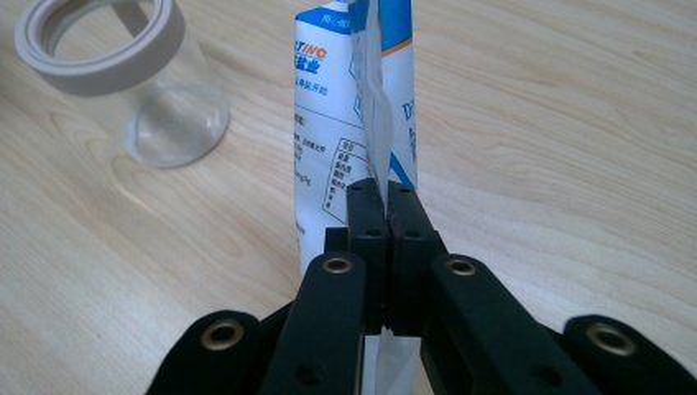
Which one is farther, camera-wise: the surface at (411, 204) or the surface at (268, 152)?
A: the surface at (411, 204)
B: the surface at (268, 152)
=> B: the surface at (268, 152)
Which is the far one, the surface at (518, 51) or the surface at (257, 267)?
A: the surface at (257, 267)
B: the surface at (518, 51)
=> B: the surface at (518, 51)
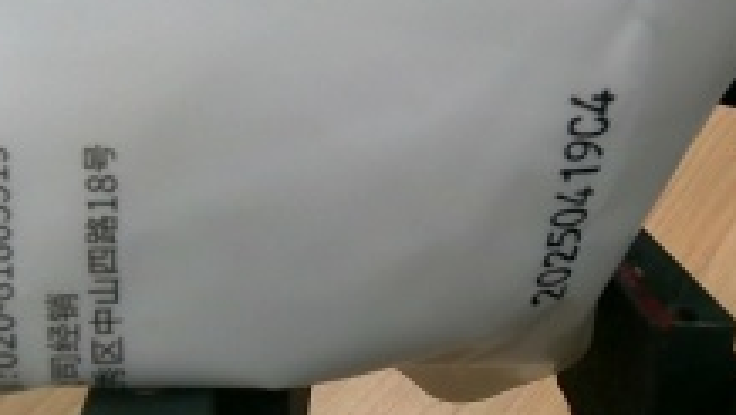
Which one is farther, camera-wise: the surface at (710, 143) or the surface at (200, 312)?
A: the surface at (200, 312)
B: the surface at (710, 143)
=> B: the surface at (710, 143)
